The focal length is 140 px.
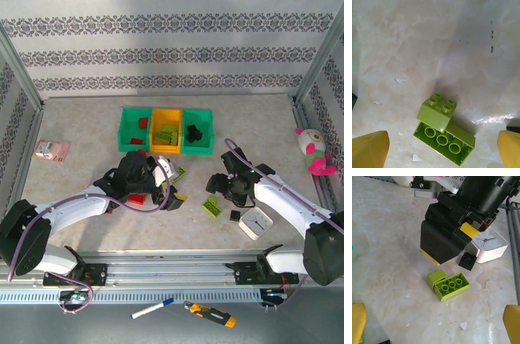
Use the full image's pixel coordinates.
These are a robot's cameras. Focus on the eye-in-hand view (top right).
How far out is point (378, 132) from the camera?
0.086 m

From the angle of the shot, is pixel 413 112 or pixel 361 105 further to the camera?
pixel 361 105

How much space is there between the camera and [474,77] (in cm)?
14.5

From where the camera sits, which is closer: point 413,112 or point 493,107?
point 493,107

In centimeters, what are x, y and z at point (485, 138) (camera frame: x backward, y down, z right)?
(-15.6, 6.4, 5.8)

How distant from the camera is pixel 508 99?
138 mm

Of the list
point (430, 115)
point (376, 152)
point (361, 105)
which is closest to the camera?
point (376, 152)

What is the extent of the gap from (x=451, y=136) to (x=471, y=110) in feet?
0.124

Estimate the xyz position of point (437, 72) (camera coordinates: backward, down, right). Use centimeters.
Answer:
(-15.7, -1.3, 0.2)

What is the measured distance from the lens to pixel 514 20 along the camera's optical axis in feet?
0.397

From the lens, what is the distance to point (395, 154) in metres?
0.209

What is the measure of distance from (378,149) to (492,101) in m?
0.115

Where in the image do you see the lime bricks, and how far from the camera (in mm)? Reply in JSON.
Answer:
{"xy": [445, 136], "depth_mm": 147}

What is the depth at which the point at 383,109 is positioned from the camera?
19.6 cm

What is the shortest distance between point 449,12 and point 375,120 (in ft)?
0.577

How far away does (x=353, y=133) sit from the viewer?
230mm

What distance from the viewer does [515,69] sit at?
13.0 centimetres
